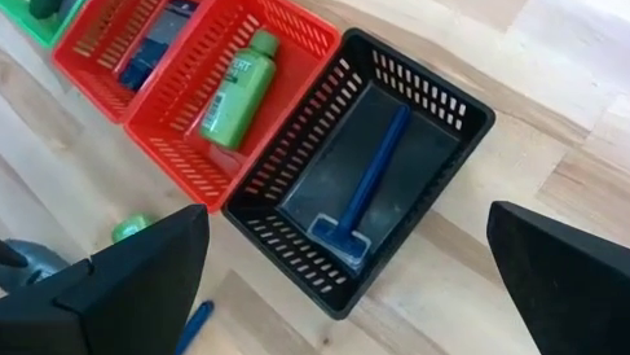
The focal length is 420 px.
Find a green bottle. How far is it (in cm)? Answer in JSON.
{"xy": [234, 86], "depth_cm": 33.4}
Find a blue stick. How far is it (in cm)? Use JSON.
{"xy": [375, 174], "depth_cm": 30.0}
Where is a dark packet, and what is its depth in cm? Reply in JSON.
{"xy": [161, 33], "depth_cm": 38.0}
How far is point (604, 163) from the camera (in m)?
0.267
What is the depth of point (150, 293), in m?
0.078
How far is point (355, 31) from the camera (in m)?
0.279
